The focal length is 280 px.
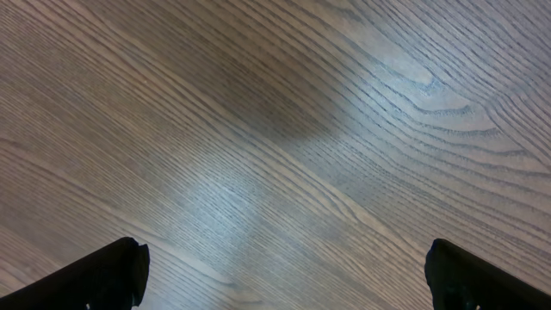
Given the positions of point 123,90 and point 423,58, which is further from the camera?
point 123,90

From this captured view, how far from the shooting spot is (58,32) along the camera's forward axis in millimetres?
244

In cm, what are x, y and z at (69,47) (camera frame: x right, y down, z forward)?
(-18.5, -9.7, 24.7)

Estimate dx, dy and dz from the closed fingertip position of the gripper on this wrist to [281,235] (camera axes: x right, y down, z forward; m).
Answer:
(0.005, 0.047, 0.191)

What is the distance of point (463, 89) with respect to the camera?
0.719 feet

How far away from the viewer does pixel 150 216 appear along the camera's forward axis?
298mm

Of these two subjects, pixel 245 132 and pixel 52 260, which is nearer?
pixel 245 132

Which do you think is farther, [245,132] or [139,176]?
[139,176]

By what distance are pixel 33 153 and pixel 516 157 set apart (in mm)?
459

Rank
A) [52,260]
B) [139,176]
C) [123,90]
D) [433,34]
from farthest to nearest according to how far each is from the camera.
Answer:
[52,260]
[139,176]
[123,90]
[433,34]

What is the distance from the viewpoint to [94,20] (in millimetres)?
237

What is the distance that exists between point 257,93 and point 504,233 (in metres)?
0.26

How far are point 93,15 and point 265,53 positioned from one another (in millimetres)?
151

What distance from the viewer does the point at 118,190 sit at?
29.2 centimetres

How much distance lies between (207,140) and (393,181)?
6.85 inches

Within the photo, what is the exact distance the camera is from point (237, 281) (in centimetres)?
31.3

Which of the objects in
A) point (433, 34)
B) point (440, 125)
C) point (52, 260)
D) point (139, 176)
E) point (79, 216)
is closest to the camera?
point (433, 34)

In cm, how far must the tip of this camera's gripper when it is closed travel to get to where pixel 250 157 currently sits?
17.0

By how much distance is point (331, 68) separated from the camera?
22.6cm

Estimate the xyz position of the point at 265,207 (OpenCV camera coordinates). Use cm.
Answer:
(-1.1, 5.0, 27.7)

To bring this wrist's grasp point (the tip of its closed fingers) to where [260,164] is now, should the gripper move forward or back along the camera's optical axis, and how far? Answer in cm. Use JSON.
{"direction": "forward", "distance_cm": 16.7}

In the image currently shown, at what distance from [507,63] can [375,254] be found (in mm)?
198

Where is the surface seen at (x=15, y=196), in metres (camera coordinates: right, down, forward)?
(-0.295, 0.046, 0.312)

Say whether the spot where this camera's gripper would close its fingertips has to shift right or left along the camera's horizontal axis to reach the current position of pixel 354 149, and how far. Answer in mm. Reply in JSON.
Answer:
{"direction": "right", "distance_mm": 69}

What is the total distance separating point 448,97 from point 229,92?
18.0 cm

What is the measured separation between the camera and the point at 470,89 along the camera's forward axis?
0.717 feet

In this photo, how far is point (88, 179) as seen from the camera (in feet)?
0.96
